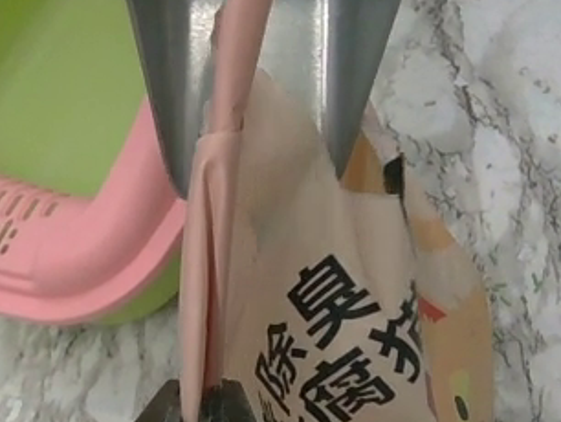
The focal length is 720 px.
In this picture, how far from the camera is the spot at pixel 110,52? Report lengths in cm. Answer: Its depth is about 54.4cm.
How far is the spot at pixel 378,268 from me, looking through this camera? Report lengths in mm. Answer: Its depth is about 194mm.
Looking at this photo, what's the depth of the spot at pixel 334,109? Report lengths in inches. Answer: 8.1in, roughly.
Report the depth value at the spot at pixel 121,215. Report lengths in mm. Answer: Estimated at 350mm.
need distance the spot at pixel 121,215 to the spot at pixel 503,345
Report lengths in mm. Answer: approx 208mm
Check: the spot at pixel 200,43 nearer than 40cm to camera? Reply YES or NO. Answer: YES
